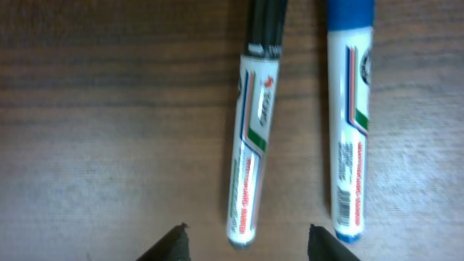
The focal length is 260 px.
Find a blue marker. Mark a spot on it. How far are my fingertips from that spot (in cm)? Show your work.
Where the fingertips would meet: at (249, 238), depth ≈ 9.5 cm
Blue marker: at (349, 12), depth ≈ 8.7 cm
Ahead = object depth - fingertip depth = 8.7 - 9.5 = -0.8 cm
Right of the fingertips ≈ 3.4 cm
Down from the fingertips ≈ -7.9 cm
Total distance = √(ahead² + right² + down²) = √((-0.8)² + 3.4² + (-7.9)²) = 8.6 cm
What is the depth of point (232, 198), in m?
0.127
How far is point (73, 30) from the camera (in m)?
0.113
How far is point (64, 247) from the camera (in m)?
0.179
